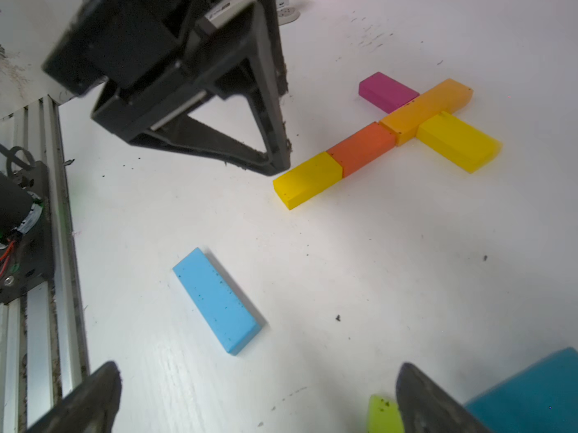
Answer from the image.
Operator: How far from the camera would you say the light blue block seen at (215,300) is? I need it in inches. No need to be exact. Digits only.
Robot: 8
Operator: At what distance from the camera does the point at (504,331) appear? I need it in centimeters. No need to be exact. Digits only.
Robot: 20
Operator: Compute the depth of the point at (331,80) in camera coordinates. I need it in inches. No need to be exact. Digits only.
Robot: 15
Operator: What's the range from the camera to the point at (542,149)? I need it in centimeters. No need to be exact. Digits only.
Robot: 27
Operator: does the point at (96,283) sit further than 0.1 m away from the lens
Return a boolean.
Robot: true
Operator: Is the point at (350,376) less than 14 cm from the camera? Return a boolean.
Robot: false
